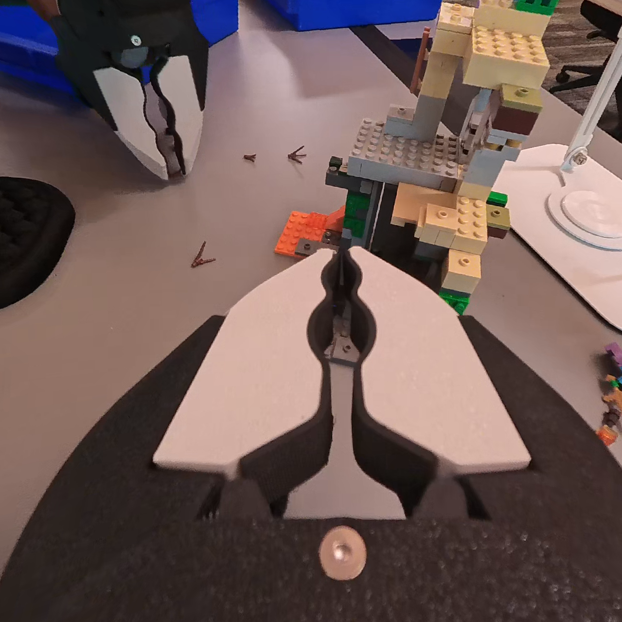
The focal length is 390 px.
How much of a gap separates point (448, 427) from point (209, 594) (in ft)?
0.14

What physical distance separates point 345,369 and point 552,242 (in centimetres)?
21.9

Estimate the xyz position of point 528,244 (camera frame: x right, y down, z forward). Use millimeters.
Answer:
(189, -58, 319)

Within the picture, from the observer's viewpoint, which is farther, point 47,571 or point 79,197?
point 79,197

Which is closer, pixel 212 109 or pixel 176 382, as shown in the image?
pixel 176 382

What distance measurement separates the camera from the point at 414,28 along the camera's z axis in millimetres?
604

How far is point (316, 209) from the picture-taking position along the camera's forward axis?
1.103ft

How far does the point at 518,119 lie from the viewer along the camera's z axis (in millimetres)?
150

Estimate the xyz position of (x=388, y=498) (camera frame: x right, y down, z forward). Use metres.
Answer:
(0.042, 0.096, 0.210)

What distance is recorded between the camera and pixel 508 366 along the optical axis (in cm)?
8.0

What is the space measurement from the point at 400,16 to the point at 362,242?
55.5 centimetres

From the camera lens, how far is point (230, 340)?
91 millimetres

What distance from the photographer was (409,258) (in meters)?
0.29

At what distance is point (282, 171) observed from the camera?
36.6 cm

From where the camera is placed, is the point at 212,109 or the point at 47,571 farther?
the point at 212,109

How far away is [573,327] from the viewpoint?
27.2 centimetres

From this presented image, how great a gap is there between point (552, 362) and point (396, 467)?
238mm

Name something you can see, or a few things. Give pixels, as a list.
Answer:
- dark grey plate (343, 346)
